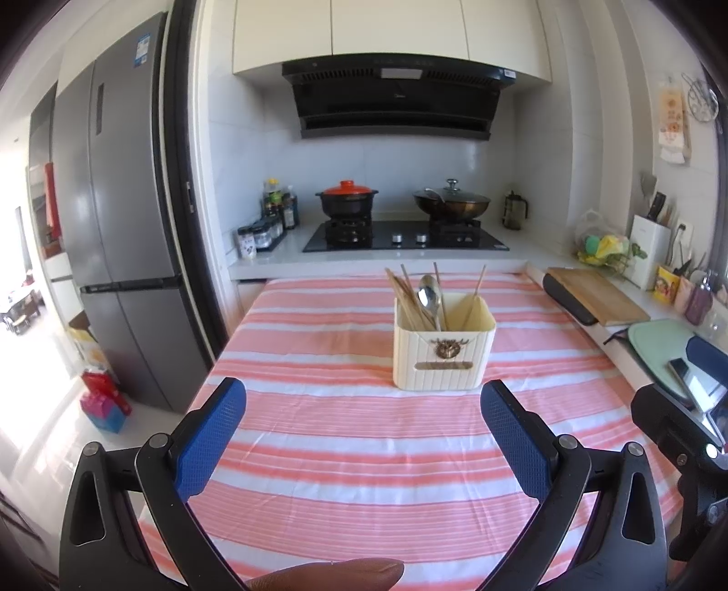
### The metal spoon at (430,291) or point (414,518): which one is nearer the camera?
Point (414,518).

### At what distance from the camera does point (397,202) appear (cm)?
130.4 centimeters.

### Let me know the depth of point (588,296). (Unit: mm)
550 millimeters.

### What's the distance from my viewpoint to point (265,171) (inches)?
46.5 inches.

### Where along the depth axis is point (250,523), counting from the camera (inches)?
9.5 inches.

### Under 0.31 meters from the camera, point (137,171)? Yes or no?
No.

